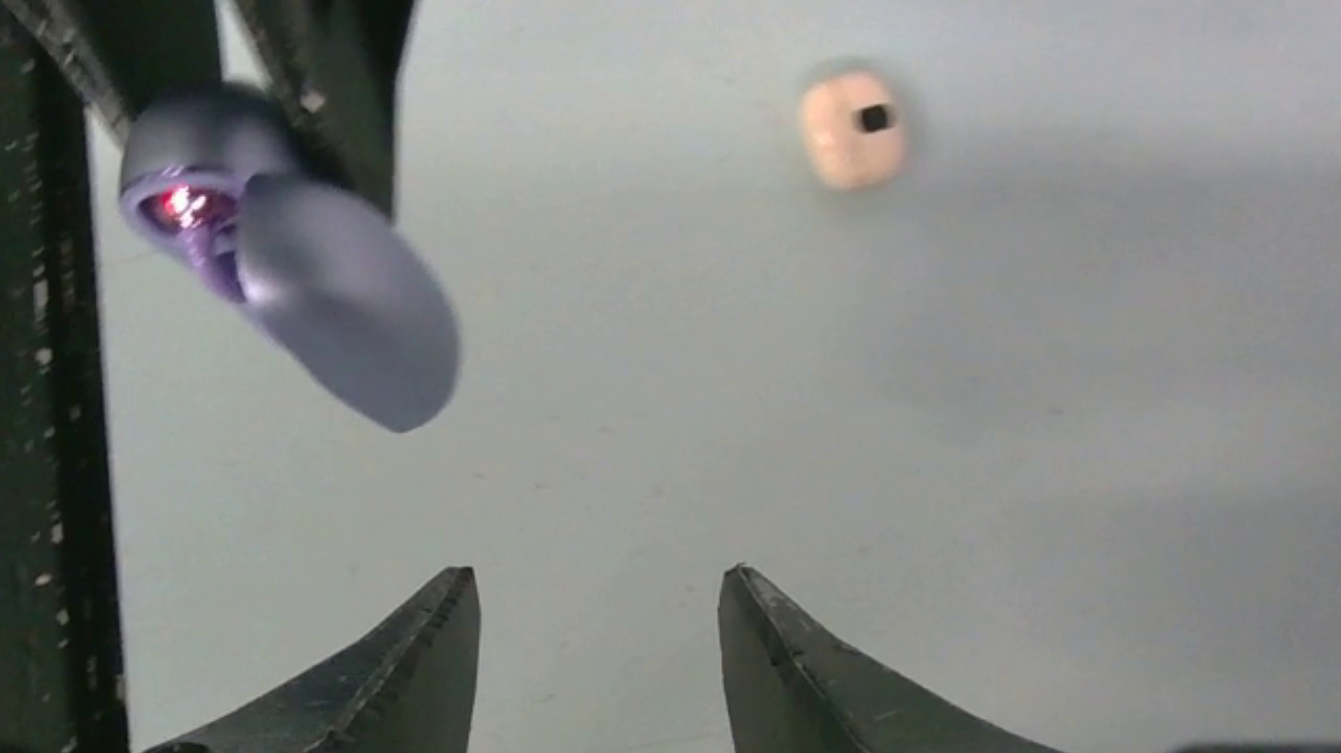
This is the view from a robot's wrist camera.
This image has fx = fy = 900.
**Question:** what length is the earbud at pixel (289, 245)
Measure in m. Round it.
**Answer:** about 0.06 m

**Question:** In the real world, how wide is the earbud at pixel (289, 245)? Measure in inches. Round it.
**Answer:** about 1 in

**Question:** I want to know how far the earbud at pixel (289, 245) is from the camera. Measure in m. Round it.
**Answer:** about 0.13 m

